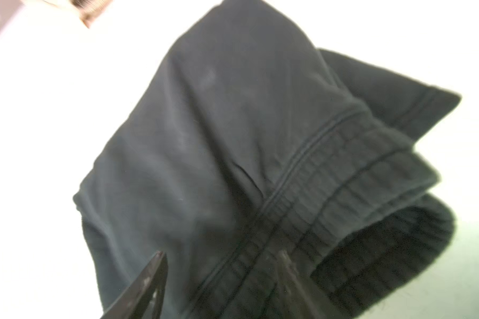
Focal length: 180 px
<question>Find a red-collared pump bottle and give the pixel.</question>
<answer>Not visible.</answer>
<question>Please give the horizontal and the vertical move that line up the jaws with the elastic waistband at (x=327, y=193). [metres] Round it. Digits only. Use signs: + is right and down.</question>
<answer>(0.06, -0.03)</answer>
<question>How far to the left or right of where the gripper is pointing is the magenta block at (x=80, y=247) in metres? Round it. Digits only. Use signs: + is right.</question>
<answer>No magenta block in this image.</answer>
